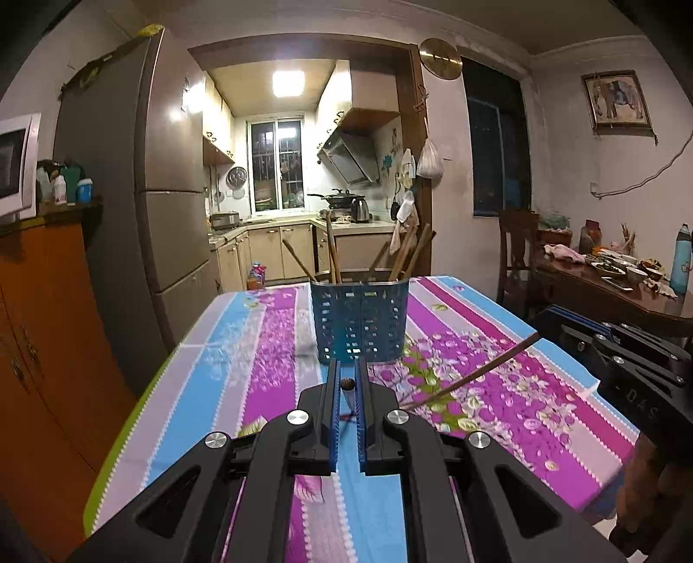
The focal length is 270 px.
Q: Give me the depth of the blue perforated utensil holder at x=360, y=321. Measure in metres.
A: That's 0.402 m.
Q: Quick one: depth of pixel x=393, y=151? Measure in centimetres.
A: About 188.8 cm from the camera.
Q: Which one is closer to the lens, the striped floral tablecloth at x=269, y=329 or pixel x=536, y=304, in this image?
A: That would be the striped floral tablecloth at x=269, y=329.
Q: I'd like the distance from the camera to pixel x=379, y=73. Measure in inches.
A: Looks like 56.6 in.
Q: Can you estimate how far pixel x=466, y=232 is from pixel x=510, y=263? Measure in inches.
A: roughly 20.3 in
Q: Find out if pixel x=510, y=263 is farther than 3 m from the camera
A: No.
